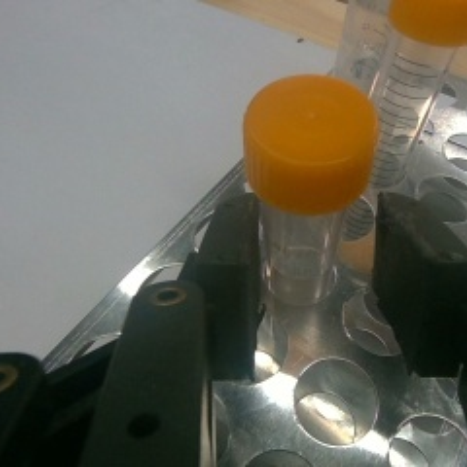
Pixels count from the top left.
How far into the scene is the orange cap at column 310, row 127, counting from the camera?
About 6.0 centimeters.
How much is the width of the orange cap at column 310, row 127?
Looks like 1.9 centimeters.
